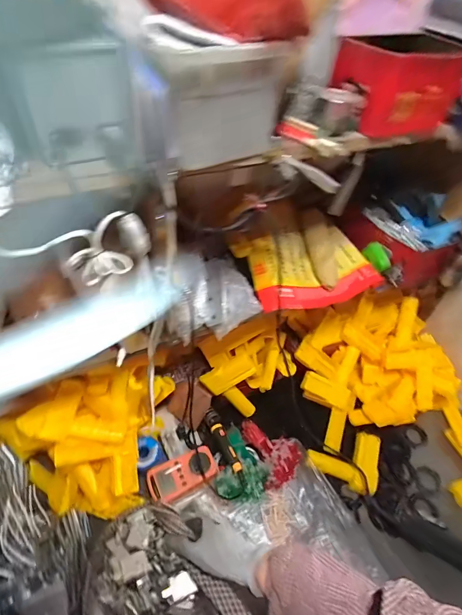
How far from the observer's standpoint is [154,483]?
24.70 inches

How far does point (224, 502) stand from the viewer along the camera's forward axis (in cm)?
64.0

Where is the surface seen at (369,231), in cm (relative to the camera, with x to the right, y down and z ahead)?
(27.4, -15.0, 67.8)

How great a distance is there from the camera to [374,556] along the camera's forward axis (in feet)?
1.98

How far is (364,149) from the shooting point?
1.344 ft

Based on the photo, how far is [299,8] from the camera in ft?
0.87

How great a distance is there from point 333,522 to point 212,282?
0.49 metres

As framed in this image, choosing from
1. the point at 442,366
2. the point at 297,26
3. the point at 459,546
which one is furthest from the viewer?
the point at 442,366

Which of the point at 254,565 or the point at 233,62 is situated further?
the point at 254,565

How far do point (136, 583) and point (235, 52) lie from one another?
67.5 cm

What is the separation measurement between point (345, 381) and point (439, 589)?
1.263ft

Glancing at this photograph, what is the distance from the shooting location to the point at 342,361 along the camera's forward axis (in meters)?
0.76

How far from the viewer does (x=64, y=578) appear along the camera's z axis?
489 mm

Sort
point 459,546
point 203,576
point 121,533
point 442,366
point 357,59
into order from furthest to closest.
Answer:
point 442,366
point 459,546
point 121,533
point 203,576
point 357,59

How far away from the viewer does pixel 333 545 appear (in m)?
0.62

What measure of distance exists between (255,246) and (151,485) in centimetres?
47.8

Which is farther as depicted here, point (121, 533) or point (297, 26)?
point (121, 533)

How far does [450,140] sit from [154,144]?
1.358 feet

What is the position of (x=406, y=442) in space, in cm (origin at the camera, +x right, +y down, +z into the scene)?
(37.3, 28.7, 73.1)

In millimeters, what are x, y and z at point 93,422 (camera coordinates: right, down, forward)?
(-252, 211, 628)

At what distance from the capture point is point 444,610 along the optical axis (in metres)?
0.34

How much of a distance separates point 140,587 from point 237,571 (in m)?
0.18

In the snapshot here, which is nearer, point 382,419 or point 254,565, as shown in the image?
point 254,565
